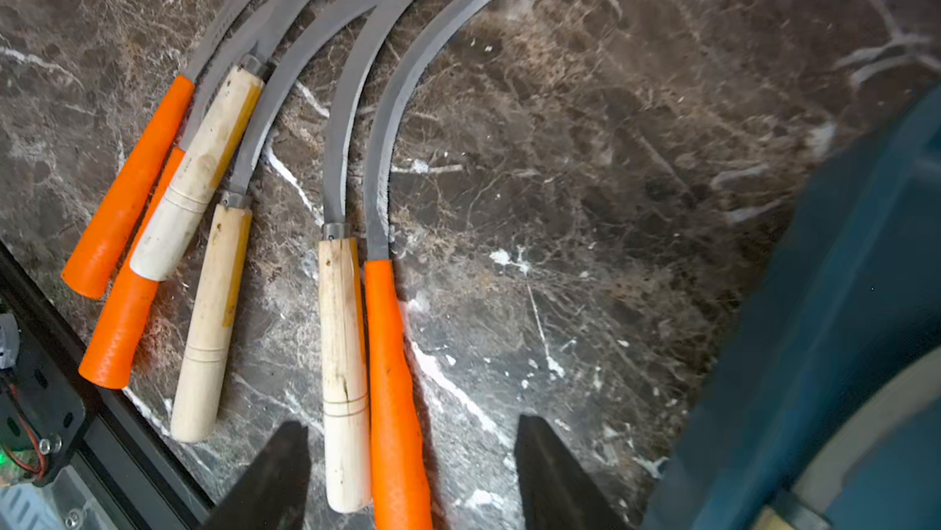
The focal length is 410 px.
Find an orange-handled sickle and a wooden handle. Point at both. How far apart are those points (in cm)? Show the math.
Orange-handled sickle: pixel (106, 366), depth ≈ 25.1 cm
Wooden handle: pixel (339, 283), depth ≈ 21.5 cm
Gap across the image ≈ 16.0 cm
Depth gap = 25.1 − 21.5 = 3.6 cm
Total distance = √(gap across the image² + depth gap²) = √(16.0² + 3.6²) = 16.4 cm
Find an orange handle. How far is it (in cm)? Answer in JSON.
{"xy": [102, 243], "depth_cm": 25.9}
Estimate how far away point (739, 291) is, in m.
0.184
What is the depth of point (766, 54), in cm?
18.7
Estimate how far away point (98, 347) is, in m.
0.251
